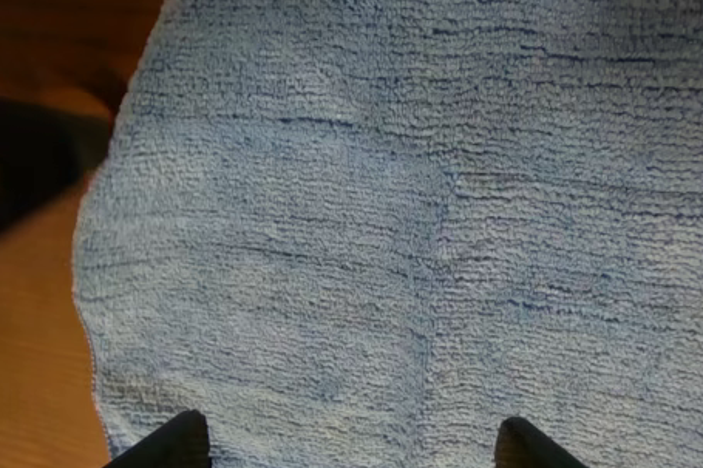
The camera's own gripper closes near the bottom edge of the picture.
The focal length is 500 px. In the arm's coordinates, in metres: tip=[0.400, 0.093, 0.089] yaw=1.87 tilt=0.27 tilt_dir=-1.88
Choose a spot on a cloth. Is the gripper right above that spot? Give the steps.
Cloth: pixel (479, 226)
Spot straight below the gripper: (411, 292)
Offset right in the picture ≈ 0.023 m
Offset up in the picture ≈ 0.026 m
Picture right, in the arm's axes = (cos(yaw), sin(yaw)) = (cos(1.87), sin(1.87)) = (-0.295, 0.956)
Picture up, in the arm's axes = (-sin(yaw), cos(yaw)) = (-0.956, -0.295)
Move = offset right × picture right + offset up × picture up = 0.023 × (-0.295, 0.956) + 0.026 × (-0.956, -0.295) = (-0.032, 0.014) m
Target = tip + move = (0.400, 0.093) + (-0.032, 0.014) = (0.368, 0.107) m
Length of the move = √((-0.032)² + 0.014²) = 0.035 m
Lined up (within 0.02 m)? 0.035 ≥ 0.02, so no
